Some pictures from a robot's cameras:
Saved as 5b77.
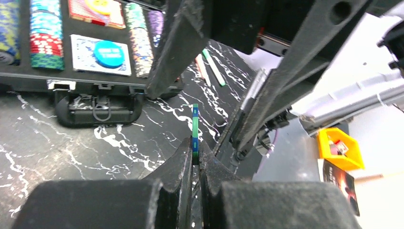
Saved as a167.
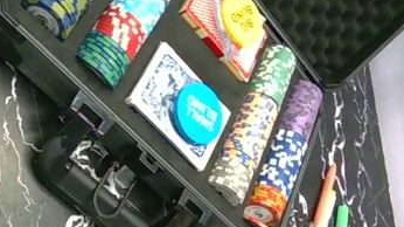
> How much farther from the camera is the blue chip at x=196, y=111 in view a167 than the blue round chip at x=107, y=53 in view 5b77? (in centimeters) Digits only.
6.4
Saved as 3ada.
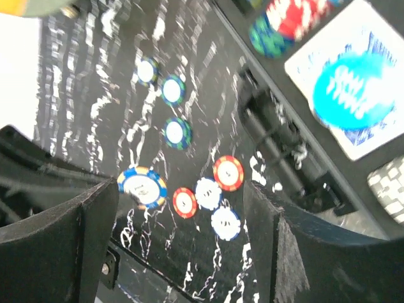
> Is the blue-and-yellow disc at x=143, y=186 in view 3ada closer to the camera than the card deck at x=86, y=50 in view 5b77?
yes
